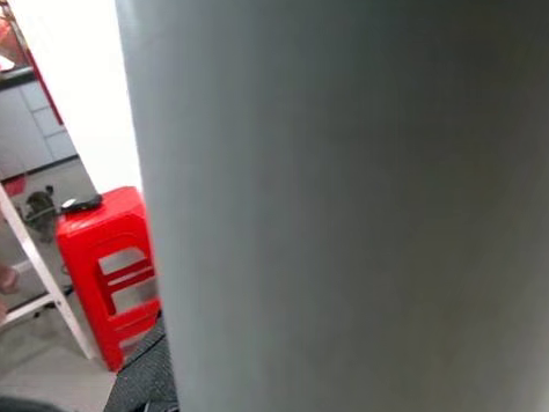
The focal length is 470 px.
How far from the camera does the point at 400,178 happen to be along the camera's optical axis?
42 mm

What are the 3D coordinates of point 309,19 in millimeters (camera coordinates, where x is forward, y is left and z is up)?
(39, -3, 15)

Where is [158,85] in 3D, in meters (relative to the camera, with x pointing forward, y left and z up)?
(0.046, 0.011, 0.011)

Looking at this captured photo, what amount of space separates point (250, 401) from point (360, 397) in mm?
13

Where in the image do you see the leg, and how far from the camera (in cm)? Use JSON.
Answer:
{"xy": [368, 208], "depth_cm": 4.3}

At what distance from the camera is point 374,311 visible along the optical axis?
0.048m

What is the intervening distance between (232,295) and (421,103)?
2.7 cm

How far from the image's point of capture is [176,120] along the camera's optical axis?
0.047m

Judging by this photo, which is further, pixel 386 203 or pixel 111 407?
pixel 111 407

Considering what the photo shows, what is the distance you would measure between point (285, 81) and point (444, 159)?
15 mm

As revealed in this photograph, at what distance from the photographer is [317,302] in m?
0.048

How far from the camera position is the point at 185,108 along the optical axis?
45 mm

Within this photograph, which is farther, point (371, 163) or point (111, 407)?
point (111, 407)

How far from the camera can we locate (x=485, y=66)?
39mm

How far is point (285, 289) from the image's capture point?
0.158ft

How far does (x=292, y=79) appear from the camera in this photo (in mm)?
40
